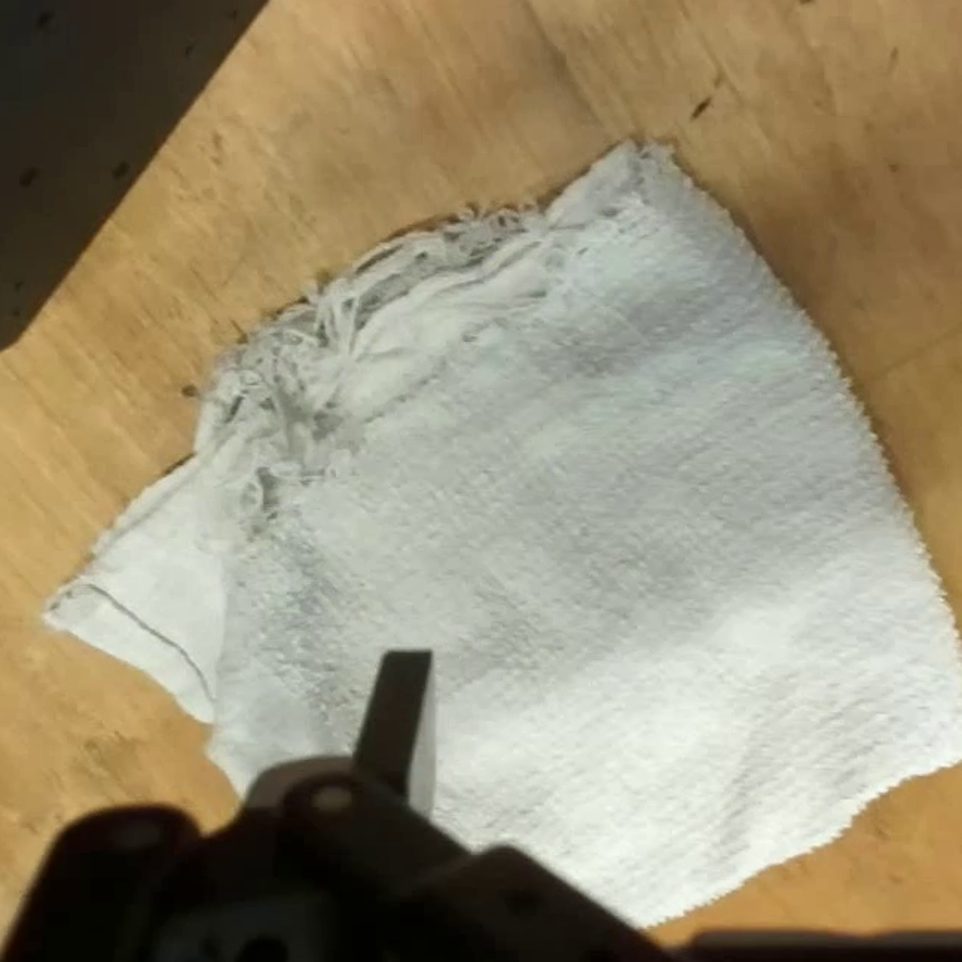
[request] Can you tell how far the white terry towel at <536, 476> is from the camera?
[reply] 30.4 centimeters
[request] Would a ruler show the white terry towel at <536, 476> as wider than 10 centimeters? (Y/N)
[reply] Y
